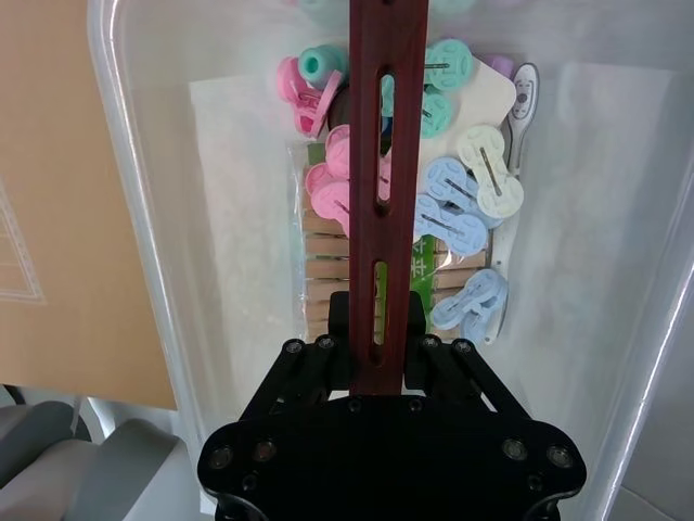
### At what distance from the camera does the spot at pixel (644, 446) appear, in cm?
99

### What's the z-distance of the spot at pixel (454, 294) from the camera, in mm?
295

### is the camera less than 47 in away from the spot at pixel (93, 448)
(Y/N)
Y

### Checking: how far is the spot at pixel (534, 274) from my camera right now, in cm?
30

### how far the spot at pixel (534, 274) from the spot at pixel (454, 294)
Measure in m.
0.06

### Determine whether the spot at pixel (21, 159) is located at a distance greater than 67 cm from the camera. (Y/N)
N

